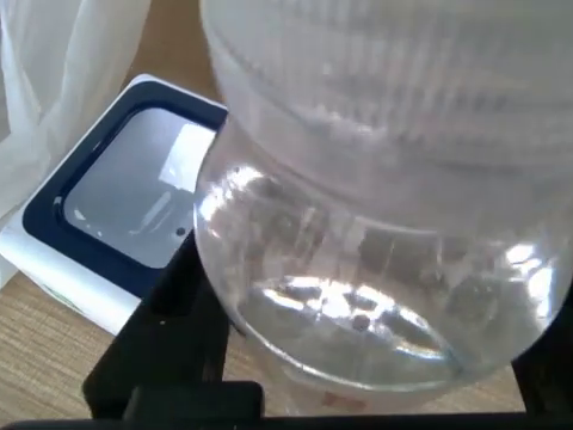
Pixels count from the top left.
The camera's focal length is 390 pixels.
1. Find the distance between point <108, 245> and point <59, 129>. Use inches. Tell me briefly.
Point <59, 129> lies at a distance from point <108, 245> of about 3.1 in.
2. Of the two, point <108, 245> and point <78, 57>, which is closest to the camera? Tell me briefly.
Between point <108, 245> and point <78, 57>, the one more in the foreground is point <108, 245>.
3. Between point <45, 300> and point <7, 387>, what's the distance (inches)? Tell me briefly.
Taking depth into account, point <45, 300> and point <7, 387> are 1.7 in apart.
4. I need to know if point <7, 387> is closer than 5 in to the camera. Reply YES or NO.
NO
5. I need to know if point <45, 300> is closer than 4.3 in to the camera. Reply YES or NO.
NO
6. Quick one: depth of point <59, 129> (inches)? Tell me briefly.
Seen from the camera, point <59, 129> lies at a depth of 8.1 in.
